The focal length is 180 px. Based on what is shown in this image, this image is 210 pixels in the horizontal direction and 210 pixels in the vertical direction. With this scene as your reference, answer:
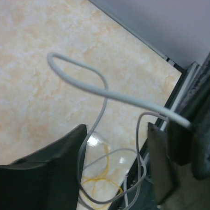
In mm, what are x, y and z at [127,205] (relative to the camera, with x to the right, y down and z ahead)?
(46, 210, 373)

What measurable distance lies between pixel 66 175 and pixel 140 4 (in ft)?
1.885

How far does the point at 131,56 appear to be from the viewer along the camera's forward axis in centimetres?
51.8

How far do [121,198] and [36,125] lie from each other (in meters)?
0.236

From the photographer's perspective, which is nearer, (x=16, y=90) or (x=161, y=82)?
(x=16, y=90)

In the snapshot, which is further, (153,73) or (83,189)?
(153,73)

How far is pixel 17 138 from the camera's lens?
1.203ft

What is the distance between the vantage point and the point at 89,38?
19.68 inches

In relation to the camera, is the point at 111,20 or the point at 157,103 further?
the point at 111,20

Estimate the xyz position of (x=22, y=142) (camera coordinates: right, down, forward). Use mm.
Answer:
(-163, 74, 367)

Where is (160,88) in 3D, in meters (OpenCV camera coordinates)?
(0.157, -0.048, 0.507)

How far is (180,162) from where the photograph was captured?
67 mm

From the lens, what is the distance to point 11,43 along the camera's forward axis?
1.420 feet

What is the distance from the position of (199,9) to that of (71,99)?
0.403m

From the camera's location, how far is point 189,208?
2.58 inches

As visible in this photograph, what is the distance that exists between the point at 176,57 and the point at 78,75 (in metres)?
0.346

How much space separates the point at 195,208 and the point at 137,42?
54.0 centimetres

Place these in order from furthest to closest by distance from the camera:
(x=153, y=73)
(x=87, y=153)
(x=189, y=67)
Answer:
(x=189, y=67), (x=153, y=73), (x=87, y=153)

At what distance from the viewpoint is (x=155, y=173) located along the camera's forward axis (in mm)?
114

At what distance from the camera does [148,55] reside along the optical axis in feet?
1.765

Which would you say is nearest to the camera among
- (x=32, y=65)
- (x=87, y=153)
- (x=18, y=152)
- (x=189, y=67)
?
(x=18, y=152)

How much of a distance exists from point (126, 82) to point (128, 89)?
0.067 ft

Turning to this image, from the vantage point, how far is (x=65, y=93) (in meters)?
0.426
